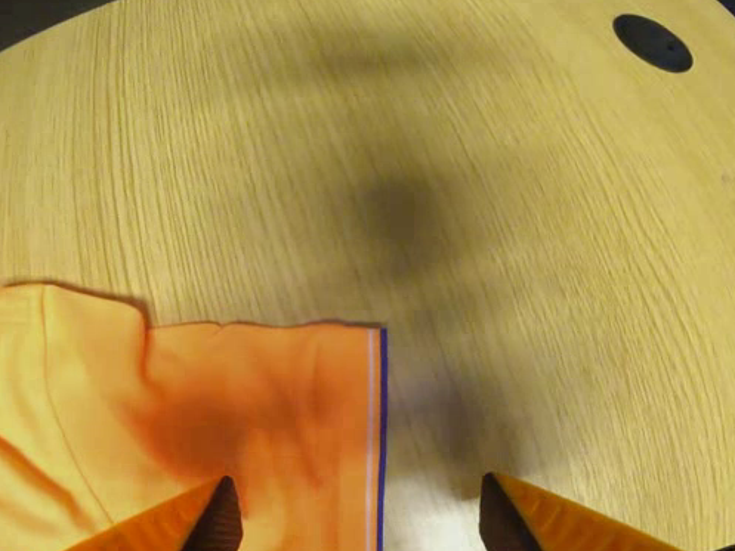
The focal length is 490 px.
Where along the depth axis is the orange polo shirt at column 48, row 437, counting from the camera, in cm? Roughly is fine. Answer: ~14cm
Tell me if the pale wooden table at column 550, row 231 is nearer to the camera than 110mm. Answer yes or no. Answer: No
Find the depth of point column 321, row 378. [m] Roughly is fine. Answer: ~0.16m
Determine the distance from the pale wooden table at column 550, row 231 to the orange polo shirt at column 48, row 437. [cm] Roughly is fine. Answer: ~21cm
